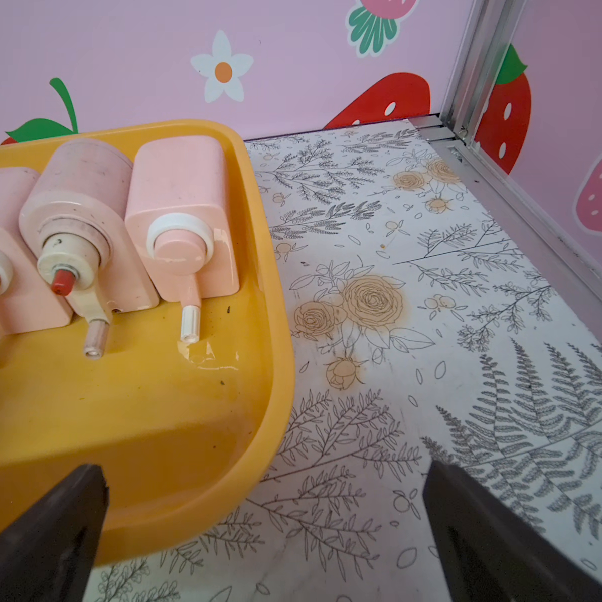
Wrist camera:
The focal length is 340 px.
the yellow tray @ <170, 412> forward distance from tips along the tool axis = 8 centimetres
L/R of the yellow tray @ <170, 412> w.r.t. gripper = left
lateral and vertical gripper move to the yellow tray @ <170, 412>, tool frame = 5 centimetres left / 5 centimetres down
